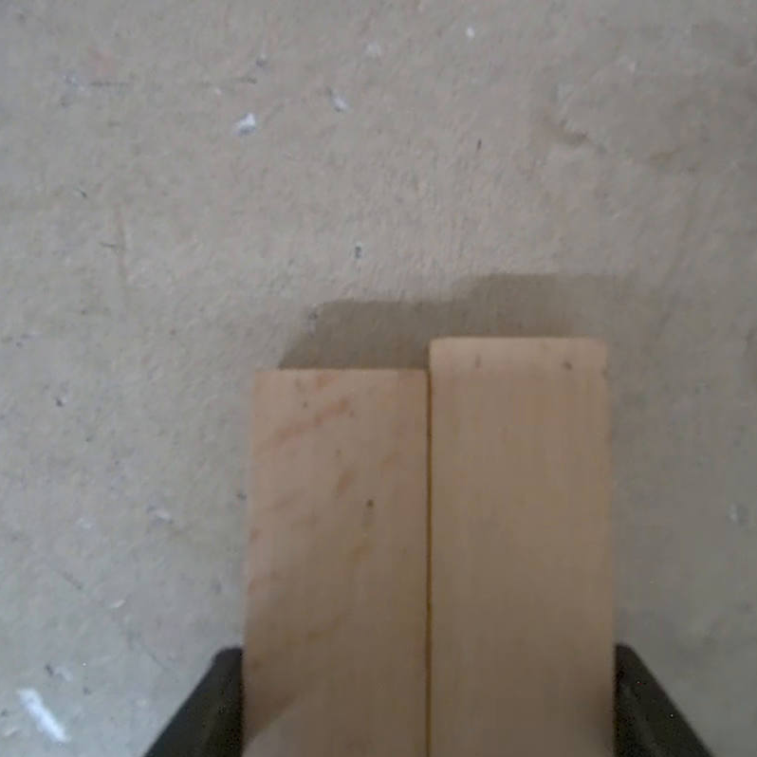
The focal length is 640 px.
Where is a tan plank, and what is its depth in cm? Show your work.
Location: (520, 431)
Edges: (431, 617), (613, 617)
Size in pixels = 613 - 431 = 182 px
True size ≈ 2.4 cm
Distance = focal length · true size / size in pixels = 640 · 2.4 / 182 = 8.4 cm
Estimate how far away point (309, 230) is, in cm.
10.5
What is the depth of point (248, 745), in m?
0.081
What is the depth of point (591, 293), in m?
0.104
